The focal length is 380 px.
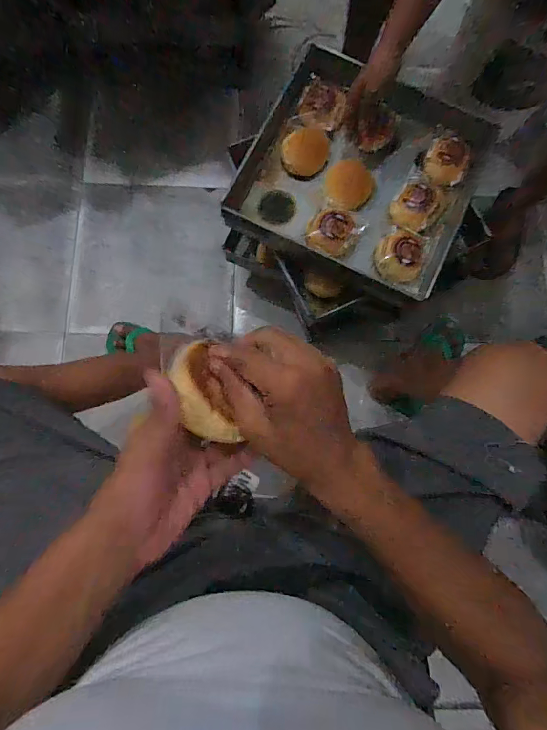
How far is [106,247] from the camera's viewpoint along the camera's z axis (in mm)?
983

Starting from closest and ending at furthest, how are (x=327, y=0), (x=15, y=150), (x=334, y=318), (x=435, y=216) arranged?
1. (x=435, y=216)
2. (x=334, y=318)
3. (x=15, y=150)
4. (x=327, y=0)

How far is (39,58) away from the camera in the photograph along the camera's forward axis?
0.947 meters

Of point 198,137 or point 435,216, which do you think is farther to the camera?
point 198,137

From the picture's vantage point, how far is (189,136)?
1.090 meters

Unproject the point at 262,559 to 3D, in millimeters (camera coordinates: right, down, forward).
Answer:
(-11, 197, 386)

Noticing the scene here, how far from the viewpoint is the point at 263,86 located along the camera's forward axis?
107.4 centimetres

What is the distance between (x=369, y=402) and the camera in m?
0.904

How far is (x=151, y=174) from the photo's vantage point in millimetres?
1057

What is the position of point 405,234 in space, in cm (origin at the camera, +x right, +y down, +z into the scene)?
(24.8, -24.5, 71.9)

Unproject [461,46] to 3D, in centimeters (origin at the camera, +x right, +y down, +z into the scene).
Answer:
(47.5, -80.6, 96.5)

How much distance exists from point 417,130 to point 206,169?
584mm

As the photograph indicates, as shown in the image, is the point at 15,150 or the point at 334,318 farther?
the point at 15,150

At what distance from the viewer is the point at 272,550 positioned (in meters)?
0.397

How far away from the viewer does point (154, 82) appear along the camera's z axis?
1.009 metres

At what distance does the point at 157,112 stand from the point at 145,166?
0.146 m

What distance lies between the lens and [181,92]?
103.3 centimetres

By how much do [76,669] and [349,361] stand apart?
744mm

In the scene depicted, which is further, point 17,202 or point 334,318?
point 17,202

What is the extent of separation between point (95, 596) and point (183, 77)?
1.197 m

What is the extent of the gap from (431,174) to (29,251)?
97.7 cm

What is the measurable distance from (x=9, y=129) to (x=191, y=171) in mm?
464

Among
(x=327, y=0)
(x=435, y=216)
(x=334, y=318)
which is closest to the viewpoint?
(x=435, y=216)
